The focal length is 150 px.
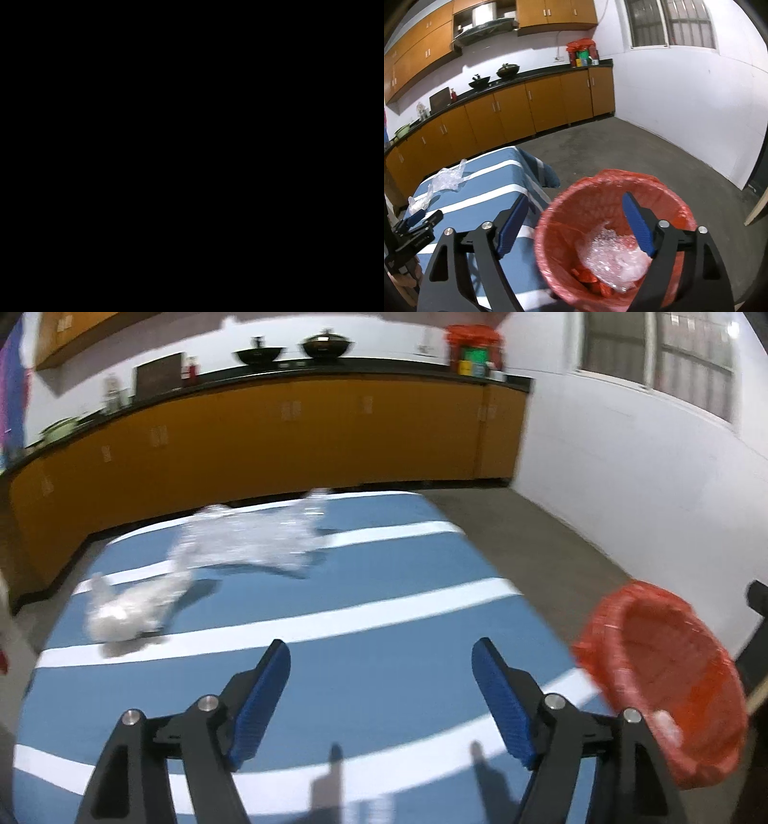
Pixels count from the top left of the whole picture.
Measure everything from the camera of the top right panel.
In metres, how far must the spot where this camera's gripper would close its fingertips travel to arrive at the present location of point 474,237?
0.09

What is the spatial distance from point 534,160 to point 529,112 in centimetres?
115.9

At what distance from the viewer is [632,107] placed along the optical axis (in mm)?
1677

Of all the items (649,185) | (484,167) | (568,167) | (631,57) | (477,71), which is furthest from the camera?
(477,71)

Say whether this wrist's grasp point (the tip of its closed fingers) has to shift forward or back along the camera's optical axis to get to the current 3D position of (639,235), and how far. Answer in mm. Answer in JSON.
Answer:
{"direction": "back", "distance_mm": 52}

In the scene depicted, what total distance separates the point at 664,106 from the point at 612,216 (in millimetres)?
1334

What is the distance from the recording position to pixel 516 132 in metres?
1.64

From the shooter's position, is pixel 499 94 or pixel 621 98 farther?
pixel 621 98

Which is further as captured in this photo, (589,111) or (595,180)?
(589,111)

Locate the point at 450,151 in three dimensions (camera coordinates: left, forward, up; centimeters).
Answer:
(156.9, 134.0, 6.0)

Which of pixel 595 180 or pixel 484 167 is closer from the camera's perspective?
pixel 595 180

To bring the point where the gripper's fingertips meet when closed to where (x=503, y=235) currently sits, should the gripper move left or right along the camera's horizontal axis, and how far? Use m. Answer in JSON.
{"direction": "left", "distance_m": 0.043}

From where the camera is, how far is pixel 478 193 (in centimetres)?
32.2

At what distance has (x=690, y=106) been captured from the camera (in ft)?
3.06

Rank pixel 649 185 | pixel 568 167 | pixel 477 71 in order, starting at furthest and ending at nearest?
pixel 477 71
pixel 568 167
pixel 649 185

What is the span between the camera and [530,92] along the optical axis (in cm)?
149.1

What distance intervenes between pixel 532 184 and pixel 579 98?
155.0cm

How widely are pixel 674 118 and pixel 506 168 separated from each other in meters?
1.42

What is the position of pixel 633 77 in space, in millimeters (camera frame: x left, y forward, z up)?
(-660, 1449, 916)

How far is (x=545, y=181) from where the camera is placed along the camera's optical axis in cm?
70.4

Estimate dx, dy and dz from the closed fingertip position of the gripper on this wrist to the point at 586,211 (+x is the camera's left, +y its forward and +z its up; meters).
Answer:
(-0.024, 0.193, -0.091)

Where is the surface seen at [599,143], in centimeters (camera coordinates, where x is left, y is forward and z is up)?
(-23.2, 147.0, 12.8)

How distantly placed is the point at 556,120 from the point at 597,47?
1312 millimetres

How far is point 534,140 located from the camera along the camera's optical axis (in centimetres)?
174.7

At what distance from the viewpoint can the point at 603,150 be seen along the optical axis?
135.4 cm

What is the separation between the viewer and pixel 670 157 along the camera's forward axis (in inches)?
43.13

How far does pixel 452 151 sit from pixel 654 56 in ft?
8.19
